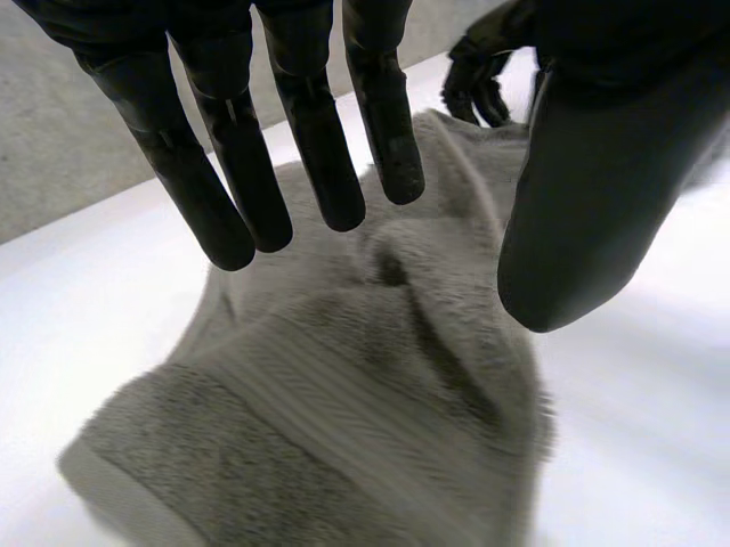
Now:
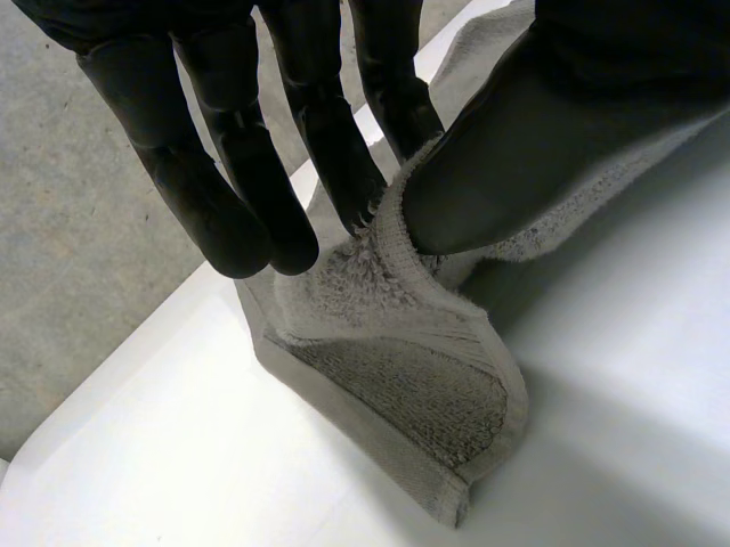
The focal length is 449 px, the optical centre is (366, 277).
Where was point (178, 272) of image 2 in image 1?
[23, 223]
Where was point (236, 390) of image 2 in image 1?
[27, 356]
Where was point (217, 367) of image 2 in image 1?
[19, 330]
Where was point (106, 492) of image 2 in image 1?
out of view
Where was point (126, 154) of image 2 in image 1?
[0, 88]
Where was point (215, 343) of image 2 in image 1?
[28, 306]
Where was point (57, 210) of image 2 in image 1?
out of view
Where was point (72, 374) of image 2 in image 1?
out of view
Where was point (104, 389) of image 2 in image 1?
out of view
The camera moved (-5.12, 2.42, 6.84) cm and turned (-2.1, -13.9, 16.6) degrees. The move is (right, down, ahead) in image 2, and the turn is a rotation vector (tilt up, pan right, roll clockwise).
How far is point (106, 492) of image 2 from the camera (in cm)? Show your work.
Match in image 1: out of view, so can't triangulate
Estimated depth ~ 33.9 cm
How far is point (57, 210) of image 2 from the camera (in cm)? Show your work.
Match in image 1: out of view, so can't triangulate
Estimated depth ~ 57.4 cm
